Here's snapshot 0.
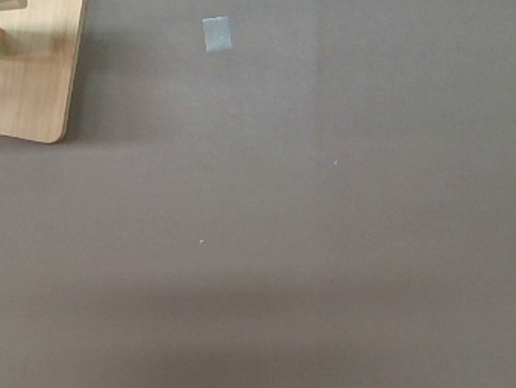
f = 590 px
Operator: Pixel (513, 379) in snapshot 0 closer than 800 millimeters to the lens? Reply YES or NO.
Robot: YES
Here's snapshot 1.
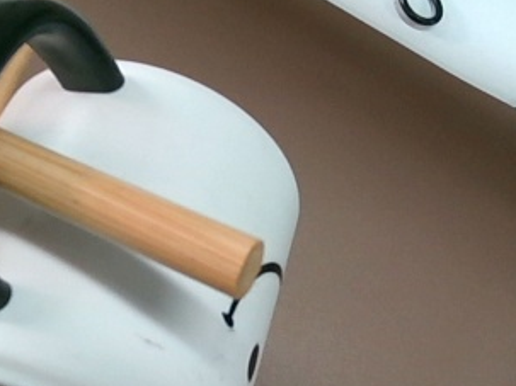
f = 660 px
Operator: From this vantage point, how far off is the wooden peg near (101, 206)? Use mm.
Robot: 101
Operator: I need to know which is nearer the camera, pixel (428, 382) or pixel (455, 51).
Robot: pixel (428, 382)
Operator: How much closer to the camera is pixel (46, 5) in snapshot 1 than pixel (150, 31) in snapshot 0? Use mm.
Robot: 424
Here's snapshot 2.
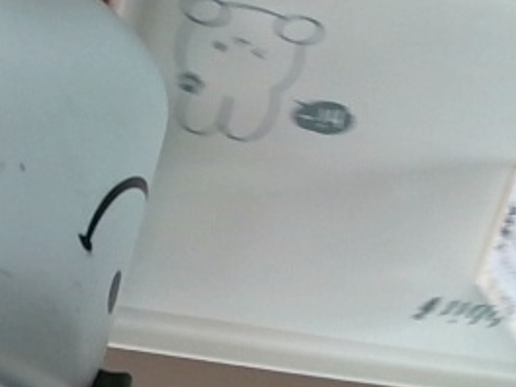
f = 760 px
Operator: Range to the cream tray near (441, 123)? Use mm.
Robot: 361
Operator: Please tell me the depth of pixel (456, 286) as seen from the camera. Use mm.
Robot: 414
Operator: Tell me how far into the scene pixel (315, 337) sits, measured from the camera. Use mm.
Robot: 417
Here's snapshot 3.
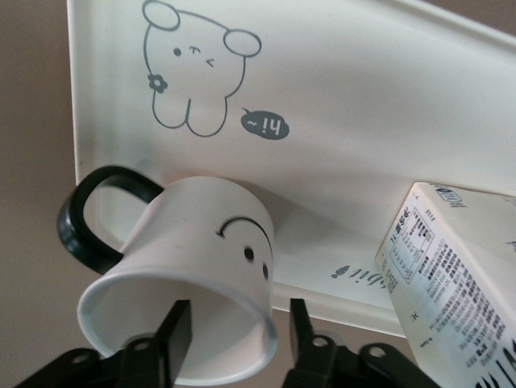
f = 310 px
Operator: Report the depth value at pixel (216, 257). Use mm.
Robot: 138
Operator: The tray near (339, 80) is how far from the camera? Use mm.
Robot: 164
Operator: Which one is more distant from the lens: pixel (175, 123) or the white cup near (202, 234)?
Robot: pixel (175, 123)
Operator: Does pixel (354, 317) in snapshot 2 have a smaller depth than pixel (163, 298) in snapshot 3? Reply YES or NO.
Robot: NO
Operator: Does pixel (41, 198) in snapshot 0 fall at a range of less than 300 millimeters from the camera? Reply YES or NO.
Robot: NO
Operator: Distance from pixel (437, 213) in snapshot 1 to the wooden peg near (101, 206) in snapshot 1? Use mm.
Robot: 403
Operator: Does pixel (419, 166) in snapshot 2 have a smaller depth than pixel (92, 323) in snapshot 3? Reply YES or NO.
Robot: NO
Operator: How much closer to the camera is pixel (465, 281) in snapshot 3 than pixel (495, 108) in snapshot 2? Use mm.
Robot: 222
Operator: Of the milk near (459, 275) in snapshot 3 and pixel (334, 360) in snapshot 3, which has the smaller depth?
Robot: pixel (334, 360) in snapshot 3
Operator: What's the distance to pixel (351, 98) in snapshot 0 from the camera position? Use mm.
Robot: 554
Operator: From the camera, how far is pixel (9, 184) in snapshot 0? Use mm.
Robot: 553
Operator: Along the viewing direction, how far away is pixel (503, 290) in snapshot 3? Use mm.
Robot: 123
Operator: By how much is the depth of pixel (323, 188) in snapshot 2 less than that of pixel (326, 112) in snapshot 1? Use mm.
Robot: 111
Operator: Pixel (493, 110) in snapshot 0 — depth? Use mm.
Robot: 558
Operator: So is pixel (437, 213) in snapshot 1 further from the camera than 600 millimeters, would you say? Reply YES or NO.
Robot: NO
